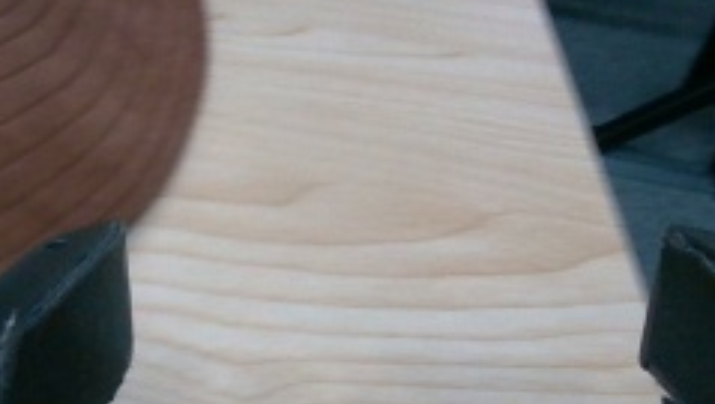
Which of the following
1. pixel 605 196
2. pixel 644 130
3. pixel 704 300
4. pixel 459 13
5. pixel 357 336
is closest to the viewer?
pixel 704 300

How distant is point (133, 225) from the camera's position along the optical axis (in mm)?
172

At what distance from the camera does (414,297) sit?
0.171 metres

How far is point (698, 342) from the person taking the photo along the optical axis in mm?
85

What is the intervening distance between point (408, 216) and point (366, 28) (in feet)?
0.391

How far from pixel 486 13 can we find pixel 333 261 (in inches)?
7.35

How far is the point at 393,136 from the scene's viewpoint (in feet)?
0.745

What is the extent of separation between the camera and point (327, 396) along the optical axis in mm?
143

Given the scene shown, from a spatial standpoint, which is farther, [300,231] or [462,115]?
[462,115]

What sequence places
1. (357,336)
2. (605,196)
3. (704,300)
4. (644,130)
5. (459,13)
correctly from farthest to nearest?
(644,130)
(459,13)
(605,196)
(357,336)
(704,300)

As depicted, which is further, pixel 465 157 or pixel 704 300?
pixel 465 157

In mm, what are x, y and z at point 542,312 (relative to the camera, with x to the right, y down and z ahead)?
(49, 30, 175)

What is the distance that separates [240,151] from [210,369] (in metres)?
0.083

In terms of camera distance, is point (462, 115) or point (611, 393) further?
point (462, 115)

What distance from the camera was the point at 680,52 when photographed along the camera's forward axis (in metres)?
1.859

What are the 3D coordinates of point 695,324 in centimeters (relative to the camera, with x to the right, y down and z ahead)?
(4.4, 1.6, 8.6)

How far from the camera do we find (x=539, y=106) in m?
0.259

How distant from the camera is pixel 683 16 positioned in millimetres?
2066

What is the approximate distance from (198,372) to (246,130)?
0.095 metres

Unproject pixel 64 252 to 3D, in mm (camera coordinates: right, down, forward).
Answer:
(-38, 7, 82)

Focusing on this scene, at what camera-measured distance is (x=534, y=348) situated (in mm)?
164

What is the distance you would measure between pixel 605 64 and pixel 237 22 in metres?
1.627

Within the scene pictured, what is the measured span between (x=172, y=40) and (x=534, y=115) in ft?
0.454
